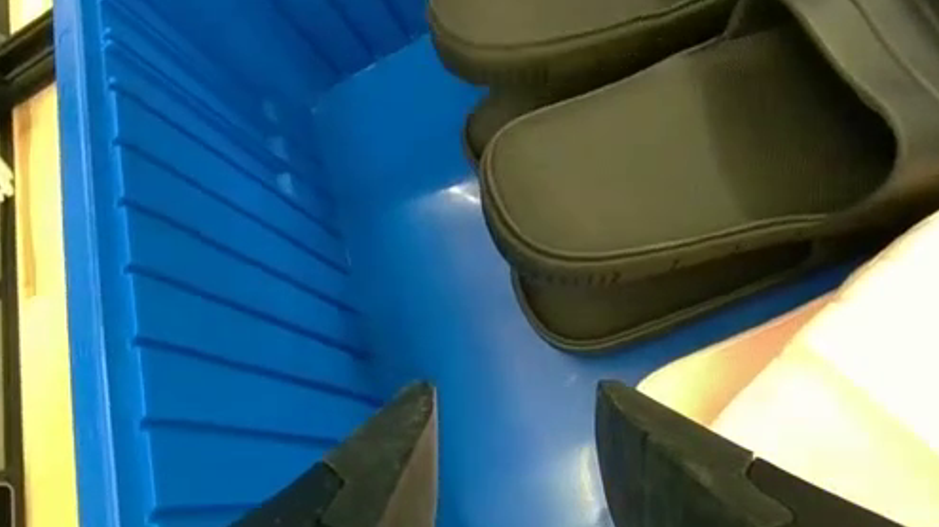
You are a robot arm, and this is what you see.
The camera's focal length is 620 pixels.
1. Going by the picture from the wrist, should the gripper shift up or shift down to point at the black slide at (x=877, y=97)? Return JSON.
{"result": "up"}
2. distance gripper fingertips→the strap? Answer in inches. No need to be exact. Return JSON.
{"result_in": 9}
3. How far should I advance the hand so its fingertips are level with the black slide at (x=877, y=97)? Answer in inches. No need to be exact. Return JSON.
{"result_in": 5}
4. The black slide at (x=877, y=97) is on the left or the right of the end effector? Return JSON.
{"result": "right"}
